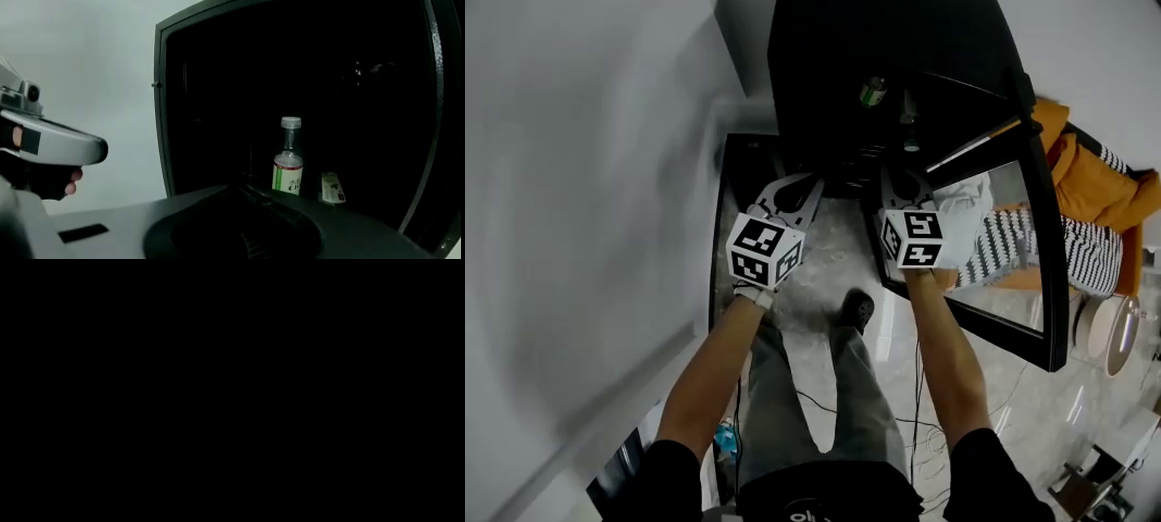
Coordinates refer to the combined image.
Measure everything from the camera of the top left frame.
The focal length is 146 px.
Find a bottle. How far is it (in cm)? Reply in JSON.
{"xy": [288, 159], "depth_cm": 28.1}
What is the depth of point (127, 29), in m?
0.42
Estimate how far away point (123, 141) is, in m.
0.45
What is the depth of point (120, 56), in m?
0.42
